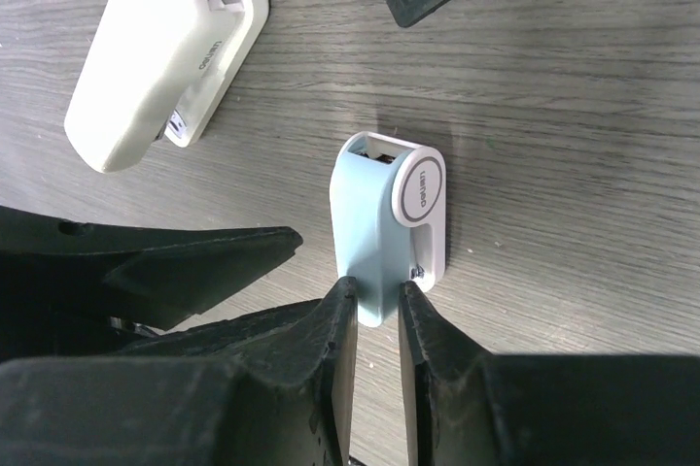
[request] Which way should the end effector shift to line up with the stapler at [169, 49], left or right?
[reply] left
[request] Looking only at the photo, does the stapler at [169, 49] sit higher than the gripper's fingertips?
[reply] yes
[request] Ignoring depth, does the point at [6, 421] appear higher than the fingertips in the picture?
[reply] no
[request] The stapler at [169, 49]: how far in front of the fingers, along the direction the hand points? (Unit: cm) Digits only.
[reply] 4.8
